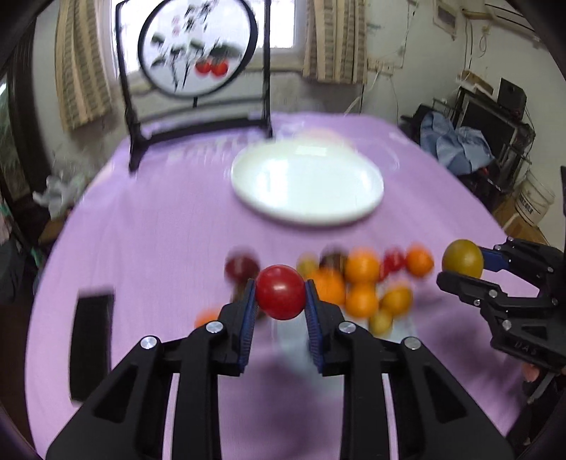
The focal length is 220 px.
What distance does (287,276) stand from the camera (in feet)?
0.361

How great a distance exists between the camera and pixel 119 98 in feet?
2.384

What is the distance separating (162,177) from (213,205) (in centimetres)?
15.9

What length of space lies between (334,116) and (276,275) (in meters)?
0.653

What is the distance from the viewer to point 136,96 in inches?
30.18

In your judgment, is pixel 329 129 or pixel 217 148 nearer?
pixel 217 148

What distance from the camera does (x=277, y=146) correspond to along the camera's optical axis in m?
0.417

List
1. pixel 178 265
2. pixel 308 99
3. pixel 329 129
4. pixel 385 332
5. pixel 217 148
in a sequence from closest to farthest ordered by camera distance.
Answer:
pixel 385 332 < pixel 178 265 < pixel 217 148 < pixel 329 129 < pixel 308 99

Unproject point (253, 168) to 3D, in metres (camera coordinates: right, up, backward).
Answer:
(-0.048, 0.116, -0.378)

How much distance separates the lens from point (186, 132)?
0.461 m

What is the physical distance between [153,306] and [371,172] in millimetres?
393

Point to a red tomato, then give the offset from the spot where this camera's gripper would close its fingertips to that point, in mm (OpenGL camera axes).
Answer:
[280,292], offset (1, 6, 26)

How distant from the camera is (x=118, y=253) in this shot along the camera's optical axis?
251 mm

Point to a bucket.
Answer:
(534, 198)

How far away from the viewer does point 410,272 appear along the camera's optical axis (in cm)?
23.5

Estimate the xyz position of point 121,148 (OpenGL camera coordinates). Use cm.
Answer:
(-48.4, 26.0, -49.9)

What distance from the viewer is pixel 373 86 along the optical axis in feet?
3.200

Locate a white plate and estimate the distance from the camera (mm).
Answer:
(308, 184), 360 mm

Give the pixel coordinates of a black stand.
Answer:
(196, 50)

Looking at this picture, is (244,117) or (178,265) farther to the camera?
(244,117)

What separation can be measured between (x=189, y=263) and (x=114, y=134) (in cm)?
116.5
